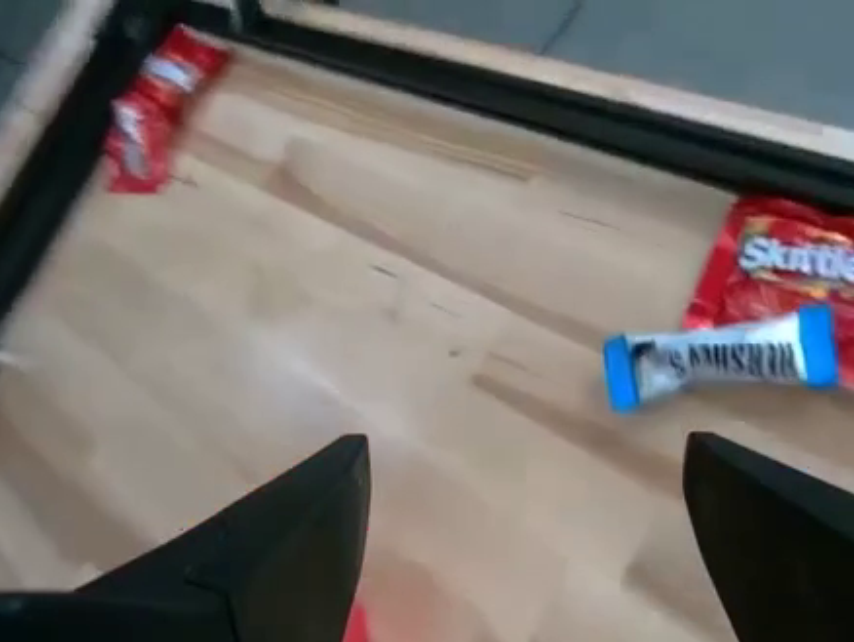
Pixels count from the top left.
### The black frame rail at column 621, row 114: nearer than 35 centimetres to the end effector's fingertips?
yes

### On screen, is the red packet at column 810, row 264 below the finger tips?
no

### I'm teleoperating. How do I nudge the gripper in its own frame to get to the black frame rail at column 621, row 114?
62 millimetres right / 56 millimetres up / 244 millimetres forward

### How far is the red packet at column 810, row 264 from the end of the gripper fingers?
211 millimetres

